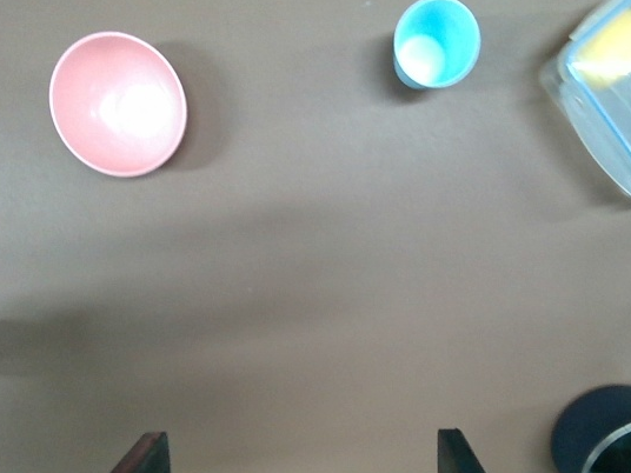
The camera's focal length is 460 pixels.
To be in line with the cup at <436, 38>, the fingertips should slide 11.8 cm to the right.
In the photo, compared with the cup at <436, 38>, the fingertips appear lower.
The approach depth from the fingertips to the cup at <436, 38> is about 33.9 cm.
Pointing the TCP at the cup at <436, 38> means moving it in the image up.
